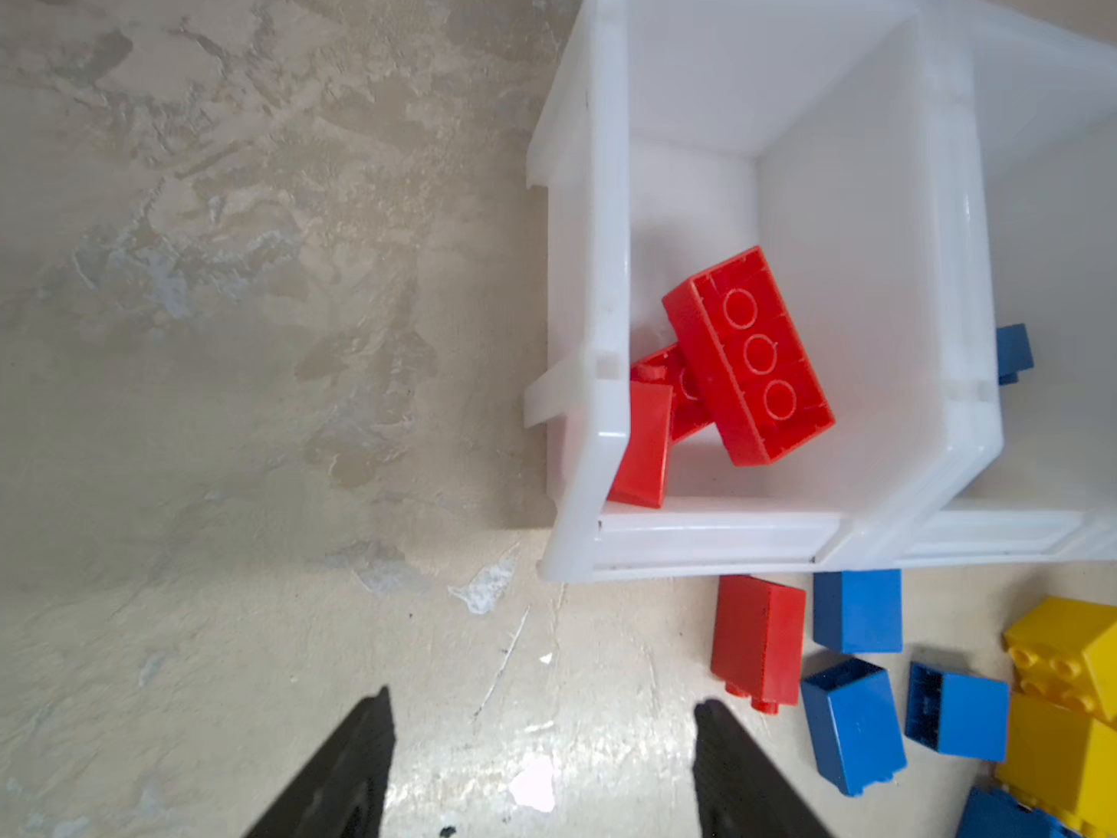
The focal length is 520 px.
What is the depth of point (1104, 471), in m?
0.208
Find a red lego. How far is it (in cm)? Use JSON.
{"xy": [741, 347], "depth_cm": 17.5}
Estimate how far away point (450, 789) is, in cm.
18.1
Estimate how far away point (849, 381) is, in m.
0.185
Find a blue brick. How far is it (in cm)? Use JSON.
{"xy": [849, 692], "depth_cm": 21.0}
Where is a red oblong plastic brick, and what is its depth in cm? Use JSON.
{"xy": [665, 366], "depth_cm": 19.1}
